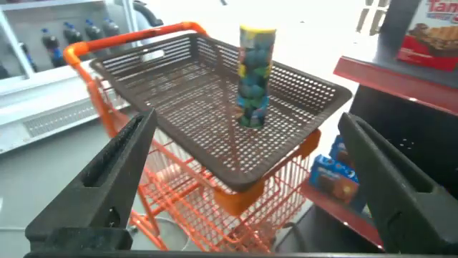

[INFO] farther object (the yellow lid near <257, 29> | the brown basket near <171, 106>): The brown basket.
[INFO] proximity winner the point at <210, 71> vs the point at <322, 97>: The point at <322, 97>.
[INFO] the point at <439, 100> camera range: 16.0 inches.
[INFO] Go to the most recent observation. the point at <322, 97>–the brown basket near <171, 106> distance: 13.1 inches.
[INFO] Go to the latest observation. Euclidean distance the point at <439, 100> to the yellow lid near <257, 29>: 13.4 inches.
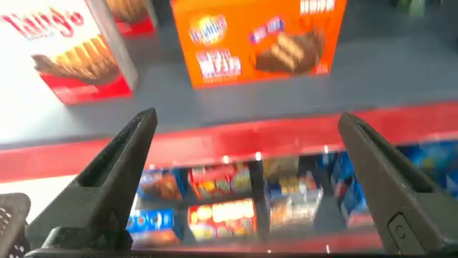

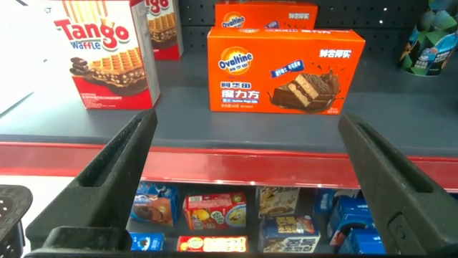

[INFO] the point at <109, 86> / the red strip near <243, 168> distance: 7.6 inches.
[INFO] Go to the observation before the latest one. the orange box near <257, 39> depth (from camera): 9.8 inches.
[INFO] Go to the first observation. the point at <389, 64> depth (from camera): 18.2 inches.
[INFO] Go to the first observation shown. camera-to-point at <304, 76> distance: 20.3 inches.
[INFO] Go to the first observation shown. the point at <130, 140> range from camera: 4.0 inches.
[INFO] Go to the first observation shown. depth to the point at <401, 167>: 3.6 inches.
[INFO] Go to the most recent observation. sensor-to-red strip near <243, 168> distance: 10.3 inches.
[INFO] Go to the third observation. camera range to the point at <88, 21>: 9.7 inches.
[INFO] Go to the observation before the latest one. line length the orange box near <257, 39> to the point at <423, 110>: 7.3 inches.
